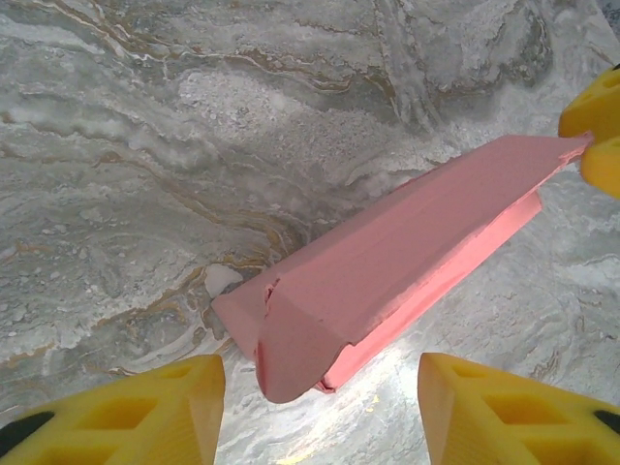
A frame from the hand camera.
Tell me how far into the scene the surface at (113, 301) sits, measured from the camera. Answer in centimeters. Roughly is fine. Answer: 20 cm
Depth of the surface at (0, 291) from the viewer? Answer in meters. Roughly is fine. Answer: 0.18 m
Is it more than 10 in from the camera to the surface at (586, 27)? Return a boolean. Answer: True
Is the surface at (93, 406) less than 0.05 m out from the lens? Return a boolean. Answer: False
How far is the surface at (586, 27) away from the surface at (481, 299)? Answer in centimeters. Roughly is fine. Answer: 39 cm
